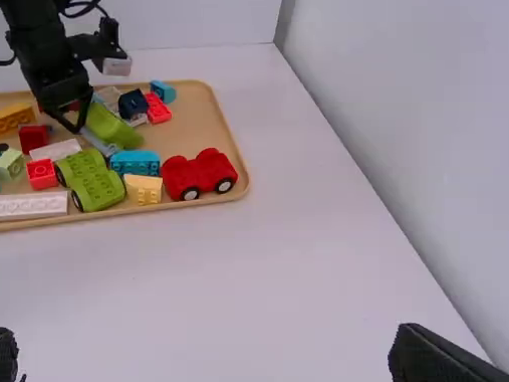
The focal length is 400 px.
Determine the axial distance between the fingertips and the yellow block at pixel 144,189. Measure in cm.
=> 36.7 centimetres
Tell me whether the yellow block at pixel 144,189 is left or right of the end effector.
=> left
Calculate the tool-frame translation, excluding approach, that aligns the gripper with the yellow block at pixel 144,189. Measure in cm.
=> 7.5 centimetres left / 12.1 centimetres down
